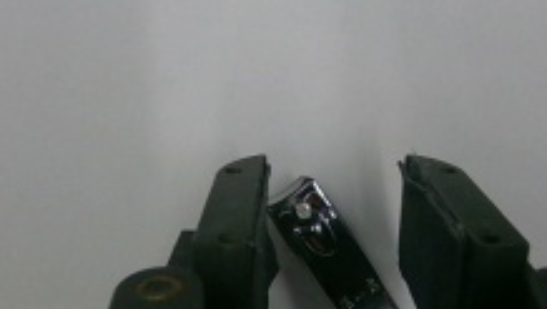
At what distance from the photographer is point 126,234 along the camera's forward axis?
0.118 meters

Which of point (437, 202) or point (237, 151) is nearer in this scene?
point (437, 202)

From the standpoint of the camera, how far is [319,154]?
11.9 centimetres

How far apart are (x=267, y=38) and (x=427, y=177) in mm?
55

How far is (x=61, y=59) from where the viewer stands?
124mm

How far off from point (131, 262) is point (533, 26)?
0.103 m

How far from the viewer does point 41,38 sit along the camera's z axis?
0.125 meters

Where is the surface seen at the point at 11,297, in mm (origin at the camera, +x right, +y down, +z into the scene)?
(-56, 31, 118)

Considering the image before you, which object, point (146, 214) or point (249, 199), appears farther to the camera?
point (146, 214)

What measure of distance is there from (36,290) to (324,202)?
2.56 inches

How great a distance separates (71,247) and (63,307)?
0.042 ft

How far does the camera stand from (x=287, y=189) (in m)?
0.117

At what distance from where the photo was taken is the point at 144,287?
6.8 centimetres

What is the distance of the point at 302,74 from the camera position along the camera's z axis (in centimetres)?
12.1

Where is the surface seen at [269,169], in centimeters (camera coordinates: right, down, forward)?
(-0.1, 0.3, 11.6)

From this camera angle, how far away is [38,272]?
118 mm

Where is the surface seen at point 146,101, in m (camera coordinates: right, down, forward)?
(-0.028, -0.012, 0.122)

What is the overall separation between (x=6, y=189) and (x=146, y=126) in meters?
0.034

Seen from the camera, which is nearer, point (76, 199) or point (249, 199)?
point (249, 199)

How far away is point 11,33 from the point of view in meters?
0.125

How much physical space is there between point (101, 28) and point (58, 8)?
1.1 centimetres
